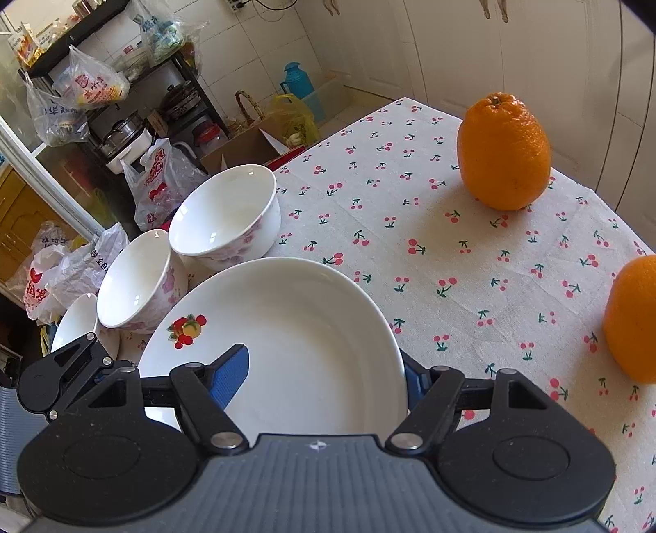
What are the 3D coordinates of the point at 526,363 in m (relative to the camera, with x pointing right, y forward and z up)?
(0.133, 0.157, -0.052)

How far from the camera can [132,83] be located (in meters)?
0.883

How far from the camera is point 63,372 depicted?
6.31 inches

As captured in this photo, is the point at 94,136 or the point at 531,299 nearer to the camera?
the point at 531,299

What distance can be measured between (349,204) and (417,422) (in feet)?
0.788

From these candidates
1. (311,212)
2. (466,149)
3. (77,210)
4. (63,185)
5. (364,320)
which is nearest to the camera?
(364,320)

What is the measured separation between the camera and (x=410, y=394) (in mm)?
101

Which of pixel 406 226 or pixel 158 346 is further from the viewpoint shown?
pixel 406 226

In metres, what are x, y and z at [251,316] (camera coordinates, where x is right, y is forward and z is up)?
(-0.038, 0.173, -0.020)

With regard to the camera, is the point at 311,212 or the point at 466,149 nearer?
the point at 466,149

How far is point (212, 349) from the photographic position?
7.12 inches

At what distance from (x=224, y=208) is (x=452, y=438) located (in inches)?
11.70

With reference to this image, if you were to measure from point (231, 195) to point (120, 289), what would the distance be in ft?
0.531

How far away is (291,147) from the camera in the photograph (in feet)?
3.840

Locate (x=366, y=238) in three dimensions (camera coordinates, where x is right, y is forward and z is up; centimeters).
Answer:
(4.1, 25.3, 3.6)

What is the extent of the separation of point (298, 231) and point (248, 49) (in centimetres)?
161.4

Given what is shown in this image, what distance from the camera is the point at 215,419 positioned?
0.205ft

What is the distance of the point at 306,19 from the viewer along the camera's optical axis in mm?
1216

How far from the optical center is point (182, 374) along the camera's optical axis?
84 millimetres

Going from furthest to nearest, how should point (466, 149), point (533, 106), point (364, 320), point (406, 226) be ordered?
point (533, 106) → point (406, 226) → point (466, 149) → point (364, 320)

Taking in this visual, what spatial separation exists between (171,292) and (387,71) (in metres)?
1.343

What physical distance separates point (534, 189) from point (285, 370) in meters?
0.213

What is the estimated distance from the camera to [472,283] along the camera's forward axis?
0.652 feet
